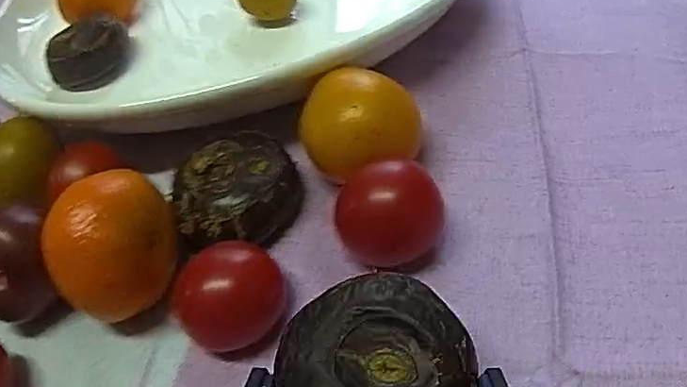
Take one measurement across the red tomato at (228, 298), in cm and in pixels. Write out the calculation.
Actual size ≈ 3.1 cm
Edge pixels: (190, 337), (272, 255)
Size in pixels = √((272 - 190)² + (337 - 255)²) = 116 px
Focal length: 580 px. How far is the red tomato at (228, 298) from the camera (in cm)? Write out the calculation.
Depth = focal length × actual size / size in pixels = 580 × 3.1 / 116 = 15.5 cm
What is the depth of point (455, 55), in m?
0.223
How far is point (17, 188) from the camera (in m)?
0.180
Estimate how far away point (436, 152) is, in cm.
19.1
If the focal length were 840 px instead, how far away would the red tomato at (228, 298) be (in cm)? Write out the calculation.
Depth = focal length × actual size / size in pixels = 840 × 3.1 / 116 = 22.4 cm
